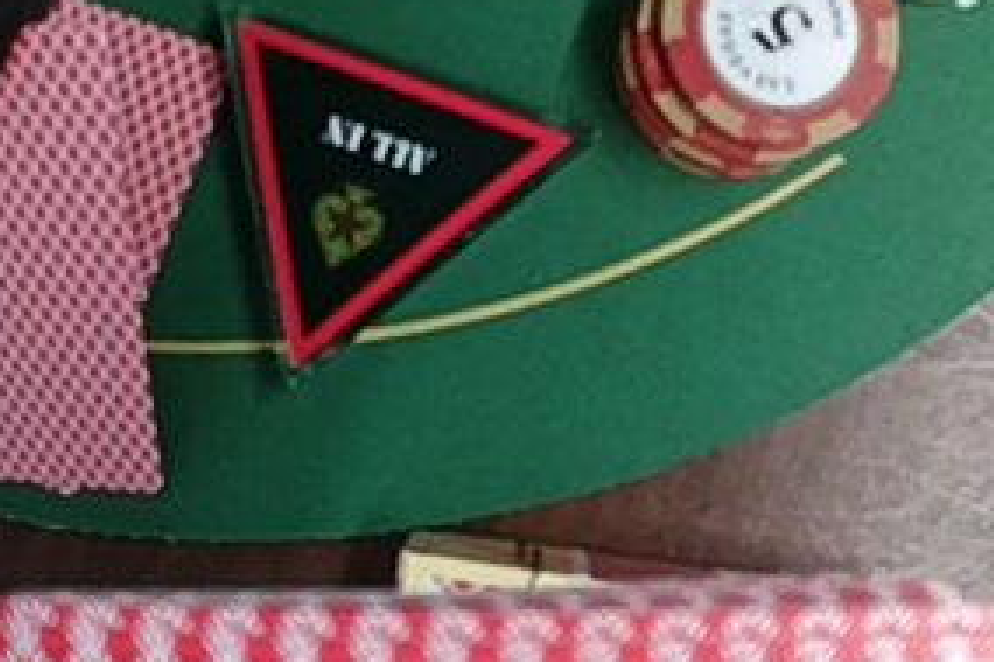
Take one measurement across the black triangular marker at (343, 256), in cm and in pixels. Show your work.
Physical size ≈ 5.3 cm
Endpoints: (305, 365), (409, 71)
Size in pixels = sqrt((409 - 305)^2 + (365 - 71)^2) = 312 px
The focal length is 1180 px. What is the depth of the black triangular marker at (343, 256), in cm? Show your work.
Distance = focal length * physical size / size in pixels = 1180 * 5.3 / 312 = 20.0 cm
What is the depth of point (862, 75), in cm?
18.0
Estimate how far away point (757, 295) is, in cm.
20.5
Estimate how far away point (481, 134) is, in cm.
19.5
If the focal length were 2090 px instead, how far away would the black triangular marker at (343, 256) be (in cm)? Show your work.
Distance = focal length * physical size / size in pixels = 2090 * 5.3 / 312 = 35.5 cm
